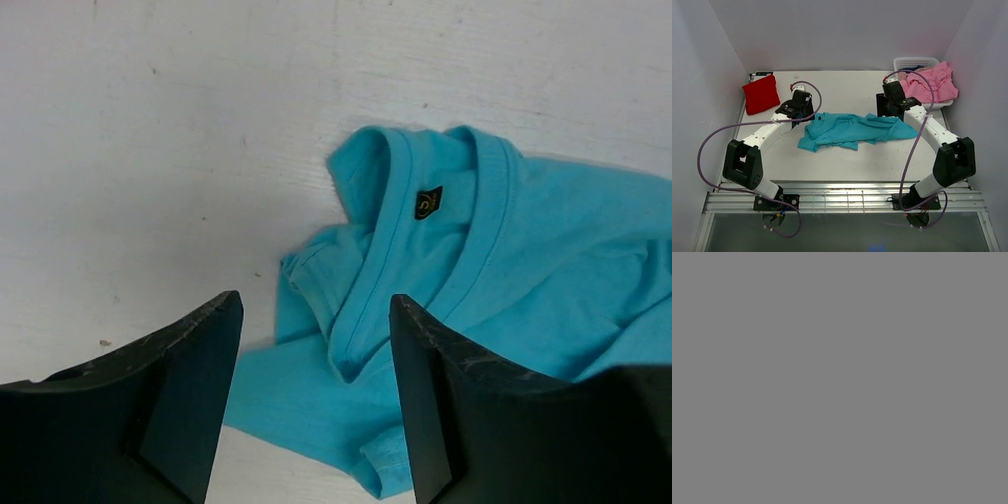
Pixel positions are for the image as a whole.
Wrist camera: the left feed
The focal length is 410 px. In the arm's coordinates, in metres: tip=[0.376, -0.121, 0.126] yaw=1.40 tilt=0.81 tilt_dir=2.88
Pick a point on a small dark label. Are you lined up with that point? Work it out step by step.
Small dark label: pixel (428, 203)
Spot straight below the gripper: (306, 276)
Gap right in the picture ≈ 0.067 m
Gap up in the picture ≈ 0.040 m
Picture right, in the arm's axes = (cos(yaw), sin(yaw)) = (cos(1.40), sin(1.40)) = (0.170, 0.985)
Picture up, in the arm's axes = (-sin(yaw), cos(yaw)) = (-0.985, 0.170)
Move = gap right × picture right + gap up × picture up = 0.067 × (0.170, 0.985) + 0.040 × (-0.985, 0.170) = (-0.028, 0.073) m
Target = tip + move = (0.376, -0.121) + (-0.028, 0.073) = (0.348, -0.048) m
Length of the move = √((-0.028)² + 0.073²) = 0.078 m
Lined up (within 0.02 m)? 0.078 ≥ 0.02, so no
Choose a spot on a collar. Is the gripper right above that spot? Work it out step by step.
Collar: pixel (316, 316)
Spot straight below the gripper: (306, 276)
Gap right in the picture ≈ 0.006 m
Gap up in the picture ≈ -0.023 m
Picture right, in the arm's axes = (cos(yaw), sin(yaw)) = (cos(1.40), sin(1.40)) = (0.170, 0.985)
Picture up, in the arm's axes = (-sin(yaw), cos(yaw)) = (-0.985, 0.170)
Move = gap right × picture right + gap up × picture up = 0.006 × (0.170, 0.985) + (-0.023) × (-0.985, 0.170) = (0.024, 0.002) m
Target = tip + move = (0.376, -0.121) + (0.024, 0.002) = (0.400, -0.119) m
Length of the move = √(0.024² + 0.002²) = 0.024 m
Lined up (within 0.02 m)? 0.024 ≥ 0.02, so no
